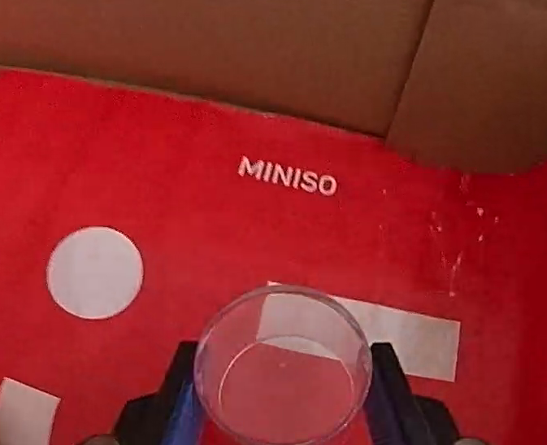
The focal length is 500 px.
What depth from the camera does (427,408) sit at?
9.1 centimetres

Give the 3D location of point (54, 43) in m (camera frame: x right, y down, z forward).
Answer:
(-0.087, -0.071, 0.176)

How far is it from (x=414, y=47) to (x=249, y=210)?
76mm

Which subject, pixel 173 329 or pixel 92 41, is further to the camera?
pixel 92 41

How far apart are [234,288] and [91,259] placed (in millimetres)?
48

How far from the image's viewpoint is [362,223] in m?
0.169

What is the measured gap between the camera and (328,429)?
96 mm

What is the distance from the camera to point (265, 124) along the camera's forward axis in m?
0.183

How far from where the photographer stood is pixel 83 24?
16.5cm

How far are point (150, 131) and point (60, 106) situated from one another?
0.041m

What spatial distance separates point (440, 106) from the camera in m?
0.157

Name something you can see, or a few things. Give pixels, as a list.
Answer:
- clear plastic cup (284, 376)

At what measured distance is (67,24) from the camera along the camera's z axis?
16.6 cm

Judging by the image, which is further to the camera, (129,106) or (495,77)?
(129,106)

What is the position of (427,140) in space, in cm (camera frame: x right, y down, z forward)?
(5.5, -2.9, 17.1)

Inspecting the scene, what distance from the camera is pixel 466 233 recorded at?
0.168 meters

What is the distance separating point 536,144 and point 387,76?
2.35 inches

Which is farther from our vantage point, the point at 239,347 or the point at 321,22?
the point at 321,22
